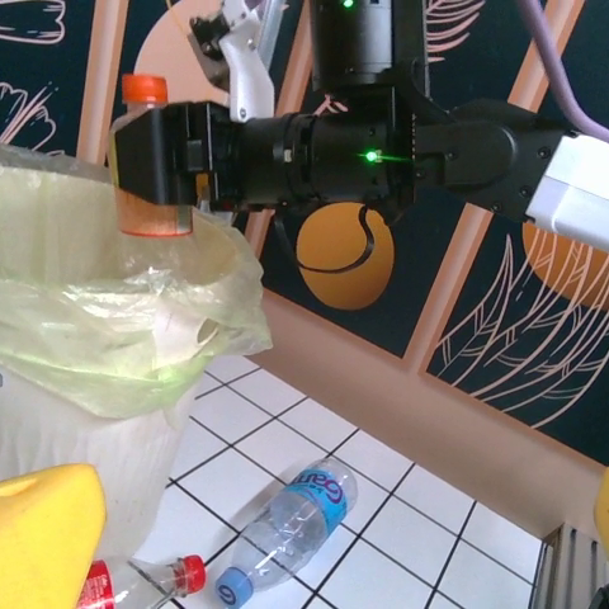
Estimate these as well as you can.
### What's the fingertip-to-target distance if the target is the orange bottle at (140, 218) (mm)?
292

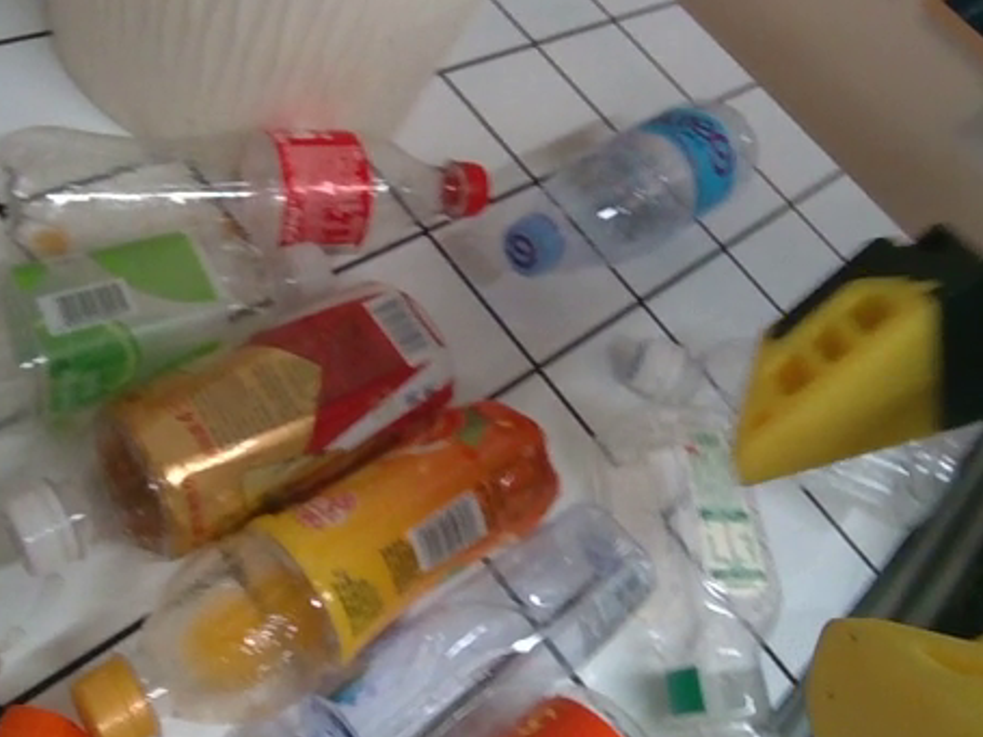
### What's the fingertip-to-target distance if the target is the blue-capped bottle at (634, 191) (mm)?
431

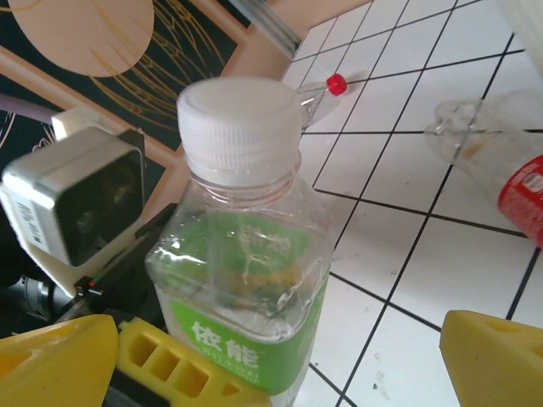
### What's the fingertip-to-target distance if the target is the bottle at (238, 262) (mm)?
22

